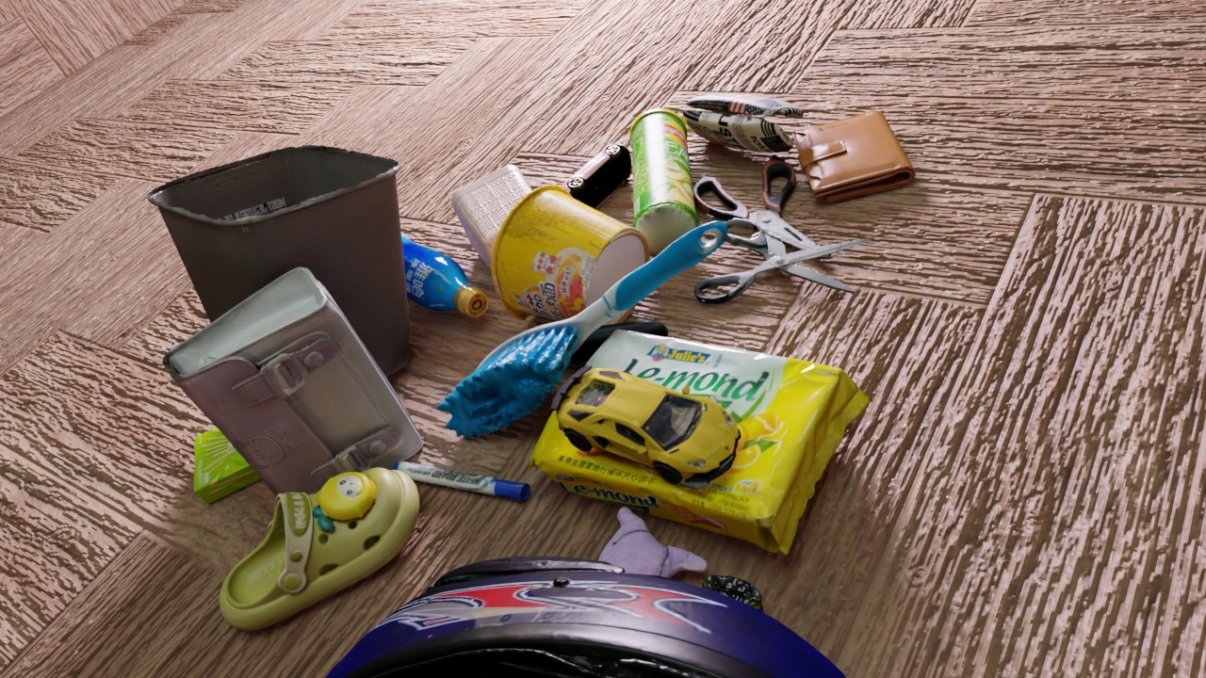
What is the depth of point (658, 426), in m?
0.634
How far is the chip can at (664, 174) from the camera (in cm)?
98.3
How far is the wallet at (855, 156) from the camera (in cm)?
95.1
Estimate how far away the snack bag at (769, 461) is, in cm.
70.2
